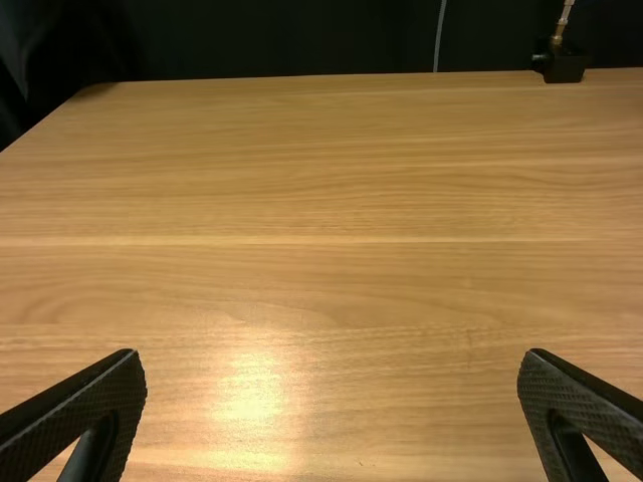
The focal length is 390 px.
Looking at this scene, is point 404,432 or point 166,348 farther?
point 166,348

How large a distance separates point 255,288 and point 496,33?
50.6 cm

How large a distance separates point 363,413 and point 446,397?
4.7cm

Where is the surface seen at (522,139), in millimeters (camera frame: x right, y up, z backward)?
(210, 106, -414)

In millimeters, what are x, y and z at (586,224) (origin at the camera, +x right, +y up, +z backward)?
(209, 12, -311)

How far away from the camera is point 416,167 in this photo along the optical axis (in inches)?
15.12

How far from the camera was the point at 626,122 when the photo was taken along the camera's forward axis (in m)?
0.430

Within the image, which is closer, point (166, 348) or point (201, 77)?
point (166, 348)

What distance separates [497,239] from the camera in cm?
30.4

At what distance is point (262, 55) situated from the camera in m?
0.595

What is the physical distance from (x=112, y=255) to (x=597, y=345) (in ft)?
1.138

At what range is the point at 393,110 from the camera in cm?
47.6

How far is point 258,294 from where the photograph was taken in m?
0.276

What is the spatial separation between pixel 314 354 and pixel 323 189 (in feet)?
0.563

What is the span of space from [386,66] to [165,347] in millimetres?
508

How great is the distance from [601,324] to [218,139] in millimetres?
395

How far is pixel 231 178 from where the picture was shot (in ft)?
1.271

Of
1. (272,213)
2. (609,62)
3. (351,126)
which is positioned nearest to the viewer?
(272,213)

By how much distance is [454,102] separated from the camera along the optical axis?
484 millimetres

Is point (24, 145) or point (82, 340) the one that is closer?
point (82, 340)

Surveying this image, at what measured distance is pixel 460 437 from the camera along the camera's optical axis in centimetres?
19.9

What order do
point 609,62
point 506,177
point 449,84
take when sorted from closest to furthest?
1. point 506,177
2. point 449,84
3. point 609,62

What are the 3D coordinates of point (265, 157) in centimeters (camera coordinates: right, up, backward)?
(-6.2, 8.6, -41.2)
